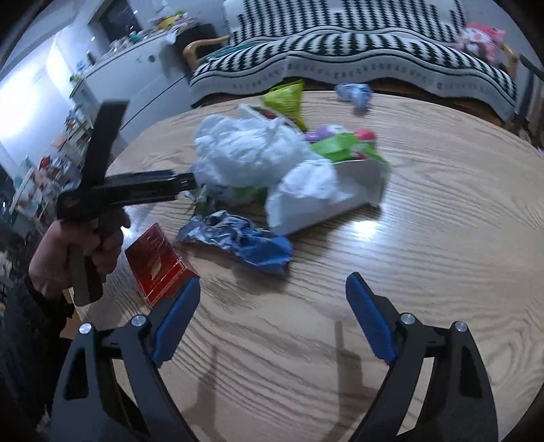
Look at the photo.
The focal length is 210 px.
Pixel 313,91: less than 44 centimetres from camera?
Yep.

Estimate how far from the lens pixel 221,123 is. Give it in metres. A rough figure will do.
Around 0.17 metres.

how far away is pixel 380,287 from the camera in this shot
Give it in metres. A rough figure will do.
0.14 metres from the camera.

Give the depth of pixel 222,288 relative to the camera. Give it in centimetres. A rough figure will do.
About 17 centimetres.

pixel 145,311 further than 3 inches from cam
Yep.

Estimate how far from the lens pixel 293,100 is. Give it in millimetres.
I'd estimate 251 millimetres.

